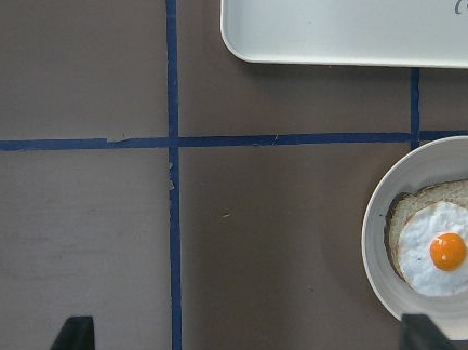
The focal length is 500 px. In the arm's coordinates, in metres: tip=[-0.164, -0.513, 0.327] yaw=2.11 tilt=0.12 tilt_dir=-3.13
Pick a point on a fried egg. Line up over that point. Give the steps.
Fried egg: pixel (444, 244)
Spot straight below the gripper: (199, 205)
Gap right in the picture ≈ 0.228 m
Gap up in the picture ≈ -0.040 m
Picture right, in the arm's axes = (cos(yaw), sin(yaw)) = (cos(2.11), sin(2.11)) = (-0.513, 0.858)
Picture up, in the arm's axes = (-sin(yaw), cos(yaw)) = (-0.858, -0.513)
Move = gap right * picture right + gap up * picture up = 0.228 * (-0.513, 0.858) + (-0.040) * (-0.858, -0.513) = (-0.083, 0.216) m
Target = tip + move = (-0.164, -0.513) + (-0.083, 0.216) = (-0.247, -0.297) m
Distance to move = sqrt((-0.083)^2 + 0.216^2) = 0.231 m
Lined up already (within 0.02 m)? 0.231 >= 0.02, so no
